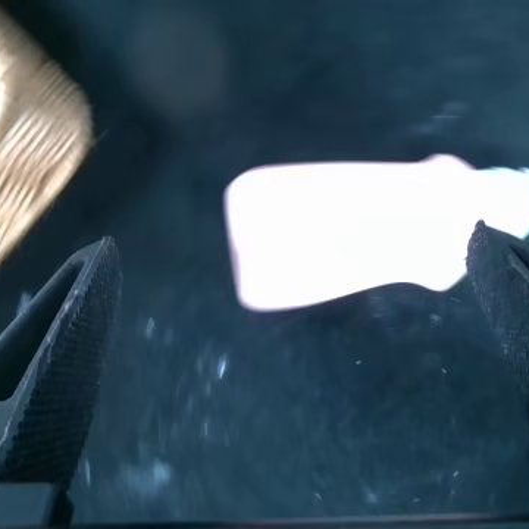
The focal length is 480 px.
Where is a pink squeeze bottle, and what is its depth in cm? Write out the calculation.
Location: (368, 235)
Opposite edges: (382, 161), (394, 283)
Size in the image = sqrt((394 - 382)^2 + (283 - 161)^2) = 123 px
Actual size: about 4.6 cm
Depth = focal length * actual size / size in the image = 480 * 4.6 / 123 = 18.0 cm
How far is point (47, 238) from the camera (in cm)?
20.8
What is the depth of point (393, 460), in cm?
20.8
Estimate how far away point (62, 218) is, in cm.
20.8
